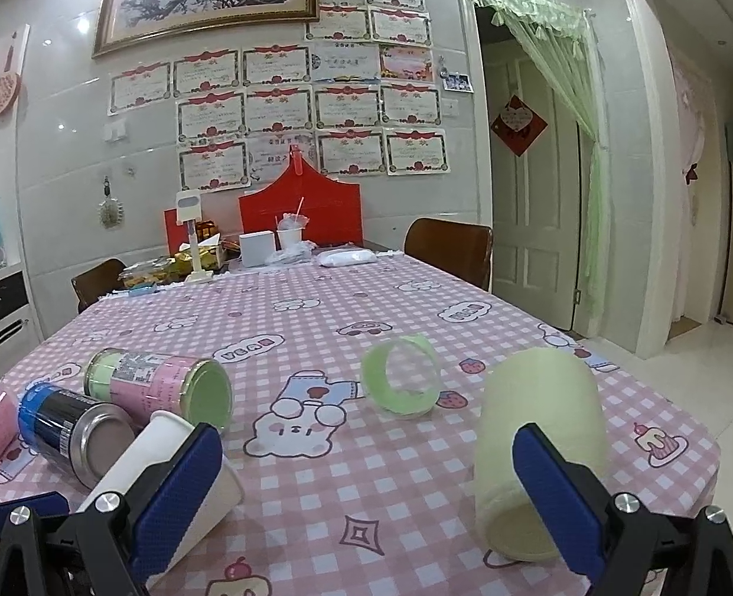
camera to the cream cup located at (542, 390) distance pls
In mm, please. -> ~169 millimeters.
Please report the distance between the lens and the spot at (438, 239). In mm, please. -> ~1036 millimeters.
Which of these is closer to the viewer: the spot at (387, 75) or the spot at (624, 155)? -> The spot at (387, 75).
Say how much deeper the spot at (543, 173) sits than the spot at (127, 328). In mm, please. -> ~1492 millimeters.
